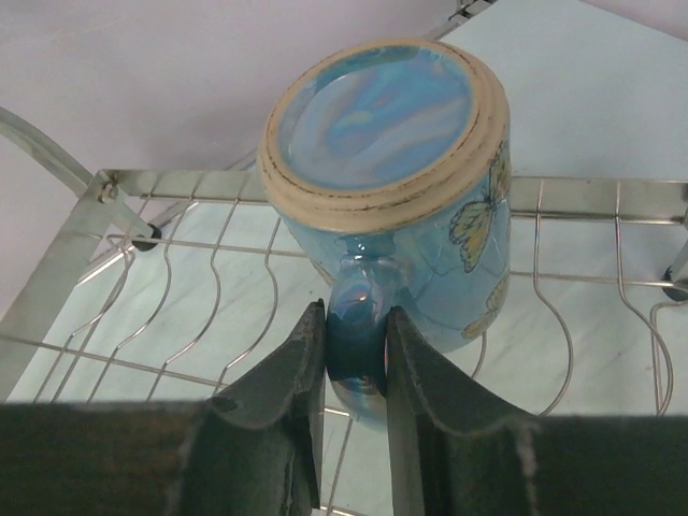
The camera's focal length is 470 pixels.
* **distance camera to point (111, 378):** 32.6 centimeters.
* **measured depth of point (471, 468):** 4.0 centimeters.
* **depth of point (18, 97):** 34.9 centimeters.
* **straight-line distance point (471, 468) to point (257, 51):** 44.1 centimeters.
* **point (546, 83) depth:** 35.6 centimeters.
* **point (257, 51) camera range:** 42.0 centimeters.
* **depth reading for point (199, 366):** 30.9 centimeters.
